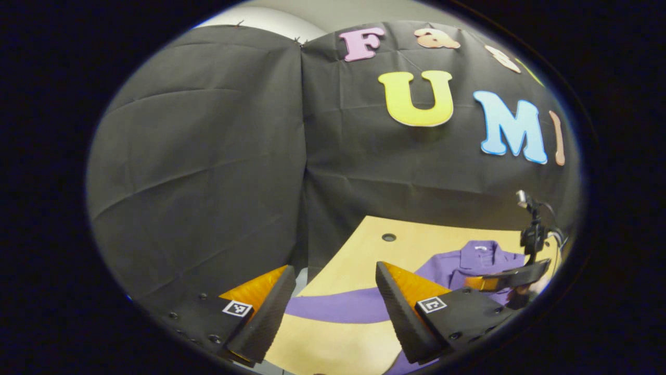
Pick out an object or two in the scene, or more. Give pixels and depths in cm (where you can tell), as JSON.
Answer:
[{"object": "outstretched sleeve", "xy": [337, 304], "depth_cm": 32.1}, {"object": "garment", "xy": [468, 262]}]

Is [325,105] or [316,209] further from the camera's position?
[316,209]

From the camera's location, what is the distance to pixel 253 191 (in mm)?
734

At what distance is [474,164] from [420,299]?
2.373ft

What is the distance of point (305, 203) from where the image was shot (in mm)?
1071

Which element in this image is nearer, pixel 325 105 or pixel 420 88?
pixel 420 88

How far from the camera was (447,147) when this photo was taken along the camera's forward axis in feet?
1.85

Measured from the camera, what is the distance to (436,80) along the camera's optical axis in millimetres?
494

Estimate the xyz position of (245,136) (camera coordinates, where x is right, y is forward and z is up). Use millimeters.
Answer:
(-403, 655, 284)

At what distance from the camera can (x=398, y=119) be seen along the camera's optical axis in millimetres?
663

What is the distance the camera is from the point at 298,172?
98.1cm

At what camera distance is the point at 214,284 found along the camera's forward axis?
52.2 centimetres

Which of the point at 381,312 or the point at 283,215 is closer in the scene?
the point at 381,312

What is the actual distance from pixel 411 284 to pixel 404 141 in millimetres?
715

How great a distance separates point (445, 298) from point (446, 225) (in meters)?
0.75

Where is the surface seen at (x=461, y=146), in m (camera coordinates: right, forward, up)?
(0.543, 0.524, 0.212)

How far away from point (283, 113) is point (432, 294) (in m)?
0.99

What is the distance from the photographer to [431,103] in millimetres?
557
